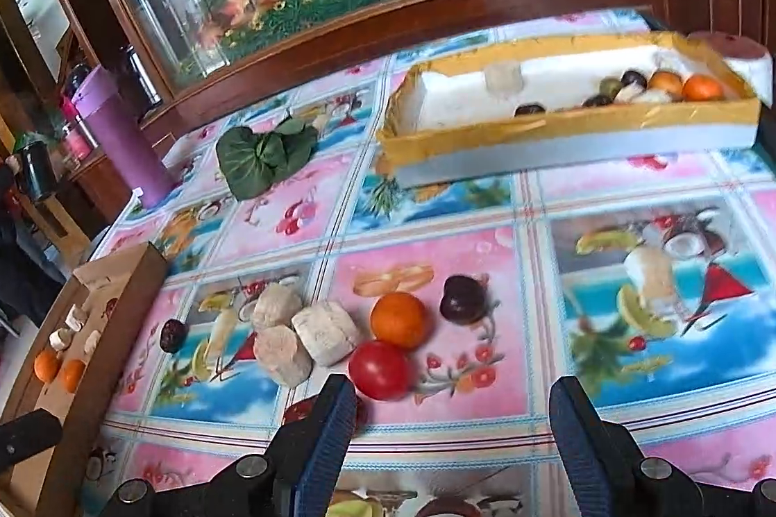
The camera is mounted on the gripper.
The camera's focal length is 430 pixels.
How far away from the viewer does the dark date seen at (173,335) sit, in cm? 28 cm
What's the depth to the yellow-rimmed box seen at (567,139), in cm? 28 cm
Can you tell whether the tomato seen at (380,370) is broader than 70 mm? nope
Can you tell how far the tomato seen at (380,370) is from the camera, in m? 0.20 m
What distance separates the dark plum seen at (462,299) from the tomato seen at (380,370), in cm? 6 cm
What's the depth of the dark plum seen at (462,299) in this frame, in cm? 22 cm
